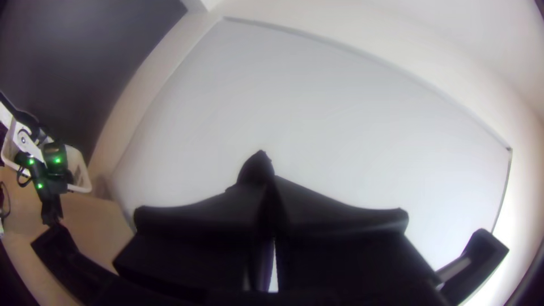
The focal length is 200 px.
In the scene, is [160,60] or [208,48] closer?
[208,48]

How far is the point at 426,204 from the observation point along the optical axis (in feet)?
1.506

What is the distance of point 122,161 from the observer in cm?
94.5

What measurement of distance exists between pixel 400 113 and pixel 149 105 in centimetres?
130.4

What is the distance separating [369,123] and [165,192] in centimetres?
89.2

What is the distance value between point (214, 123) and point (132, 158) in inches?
23.92

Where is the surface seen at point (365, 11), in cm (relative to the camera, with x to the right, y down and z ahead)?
(49.1, -63.0, 80.5)

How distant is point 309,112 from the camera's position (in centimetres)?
69.9

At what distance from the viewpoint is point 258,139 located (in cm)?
71.9

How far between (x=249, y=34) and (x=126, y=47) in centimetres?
108.8

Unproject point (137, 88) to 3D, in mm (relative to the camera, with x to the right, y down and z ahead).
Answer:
(-1003, -307, 1177)

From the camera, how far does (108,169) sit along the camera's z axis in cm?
98.2

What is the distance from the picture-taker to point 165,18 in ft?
4.232

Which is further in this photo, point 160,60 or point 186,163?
point 160,60

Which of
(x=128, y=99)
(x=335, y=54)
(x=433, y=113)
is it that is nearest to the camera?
(x=433, y=113)

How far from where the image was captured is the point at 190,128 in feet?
2.752

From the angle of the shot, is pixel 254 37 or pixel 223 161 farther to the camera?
pixel 254 37

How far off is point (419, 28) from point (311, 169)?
89.3 cm

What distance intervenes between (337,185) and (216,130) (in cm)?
51.7

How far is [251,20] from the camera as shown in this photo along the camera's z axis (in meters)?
1.014

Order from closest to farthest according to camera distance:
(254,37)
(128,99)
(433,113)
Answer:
(433,113), (254,37), (128,99)

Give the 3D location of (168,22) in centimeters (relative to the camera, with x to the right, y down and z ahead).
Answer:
(-90.7, -93.3, 133.3)

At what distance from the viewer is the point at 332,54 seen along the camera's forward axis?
0.763 meters
